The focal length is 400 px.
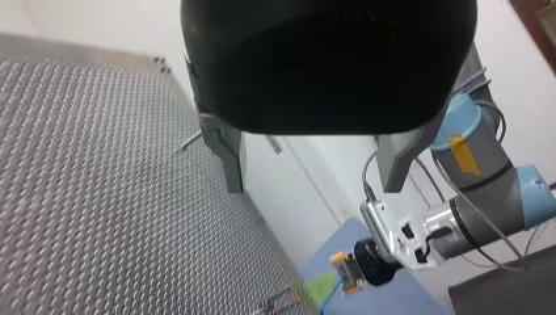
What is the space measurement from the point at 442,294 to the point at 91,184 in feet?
4.649

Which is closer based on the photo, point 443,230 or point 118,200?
point 443,230

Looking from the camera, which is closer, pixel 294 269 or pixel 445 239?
pixel 445 239

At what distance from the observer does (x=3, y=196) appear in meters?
0.494

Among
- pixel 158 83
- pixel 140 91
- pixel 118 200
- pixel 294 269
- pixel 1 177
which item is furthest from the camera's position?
pixel 294 269

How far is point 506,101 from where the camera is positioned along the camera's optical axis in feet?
4.875

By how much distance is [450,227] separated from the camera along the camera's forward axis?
0.550 meters

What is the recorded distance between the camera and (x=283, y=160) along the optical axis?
147.9 centimetres

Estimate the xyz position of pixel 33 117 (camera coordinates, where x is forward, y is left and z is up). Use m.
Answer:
(0.599, 0.373, 0.079)

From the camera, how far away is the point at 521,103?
4.829ft

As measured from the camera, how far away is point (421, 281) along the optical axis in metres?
1.593

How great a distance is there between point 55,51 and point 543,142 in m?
1.559

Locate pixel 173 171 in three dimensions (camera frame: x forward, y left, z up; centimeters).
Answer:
(82.6, 22.5, -0.3)

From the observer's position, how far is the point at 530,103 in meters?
1.463

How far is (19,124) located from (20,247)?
0.194m

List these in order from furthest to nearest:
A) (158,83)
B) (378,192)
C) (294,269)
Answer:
(378,192)
(294,269)
(158,83)

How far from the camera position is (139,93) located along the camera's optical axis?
0.876 metres

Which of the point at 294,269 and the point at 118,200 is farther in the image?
the point at 294,269

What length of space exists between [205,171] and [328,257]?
22.72 inches

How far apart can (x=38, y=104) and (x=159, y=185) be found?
0.789ft

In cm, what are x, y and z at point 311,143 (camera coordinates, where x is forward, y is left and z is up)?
(163.5, -11.9, 10.8)

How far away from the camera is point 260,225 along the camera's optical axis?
1017 mm
